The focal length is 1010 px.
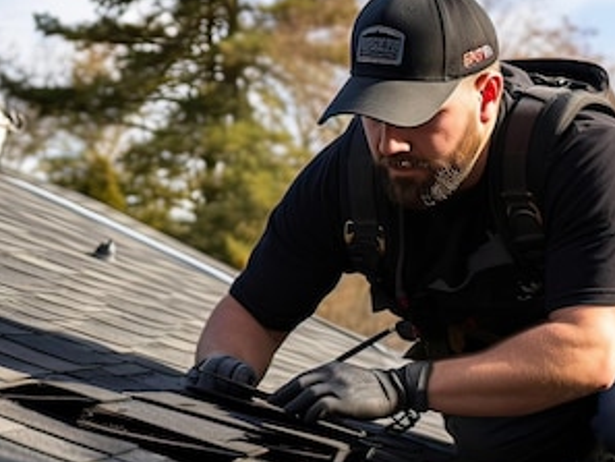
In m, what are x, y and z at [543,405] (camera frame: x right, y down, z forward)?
(0.54, 0.40, 2.27)

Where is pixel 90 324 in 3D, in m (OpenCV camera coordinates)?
(-0.65, 0.28, 3.04)

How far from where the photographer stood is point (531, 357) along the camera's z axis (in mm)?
2207

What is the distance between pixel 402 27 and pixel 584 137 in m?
0.49

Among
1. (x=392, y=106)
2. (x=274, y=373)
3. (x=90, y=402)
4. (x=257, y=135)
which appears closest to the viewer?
(x=90, y=402)

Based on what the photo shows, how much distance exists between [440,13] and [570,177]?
490 millimetres

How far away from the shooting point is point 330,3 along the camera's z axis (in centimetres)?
1856

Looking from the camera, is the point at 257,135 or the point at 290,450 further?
the point at 257,135

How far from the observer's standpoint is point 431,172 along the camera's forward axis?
239 centimetres

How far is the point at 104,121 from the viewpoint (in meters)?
18.2

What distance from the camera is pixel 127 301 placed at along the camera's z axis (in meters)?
3.85

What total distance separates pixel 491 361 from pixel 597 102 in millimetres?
744

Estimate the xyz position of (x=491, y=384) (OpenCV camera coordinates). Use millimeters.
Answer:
(412, 342, 2219)

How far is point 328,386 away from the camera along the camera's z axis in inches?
86.2

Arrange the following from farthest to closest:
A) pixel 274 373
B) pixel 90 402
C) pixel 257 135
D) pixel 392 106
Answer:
pixel 257 135, pixel 274 373, pixel 392 106, pixel 90 402

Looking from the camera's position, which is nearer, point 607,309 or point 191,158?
point 607,309

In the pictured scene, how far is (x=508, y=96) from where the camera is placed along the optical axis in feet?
8.42

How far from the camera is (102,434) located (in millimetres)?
1840

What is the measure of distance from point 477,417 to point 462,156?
643 millimetres

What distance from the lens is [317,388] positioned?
218 centimetres

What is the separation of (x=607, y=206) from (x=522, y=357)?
39 centimetres

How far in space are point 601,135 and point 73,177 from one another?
16.3 metres
